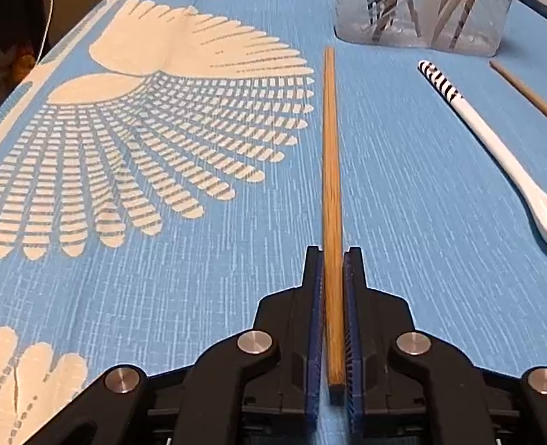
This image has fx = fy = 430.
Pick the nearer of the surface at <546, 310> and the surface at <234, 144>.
the surface at <546, 310>
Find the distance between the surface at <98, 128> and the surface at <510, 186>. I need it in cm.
20.2 cm
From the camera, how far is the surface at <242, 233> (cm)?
16.0 cm
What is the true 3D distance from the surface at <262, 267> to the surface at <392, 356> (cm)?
7.8 cm
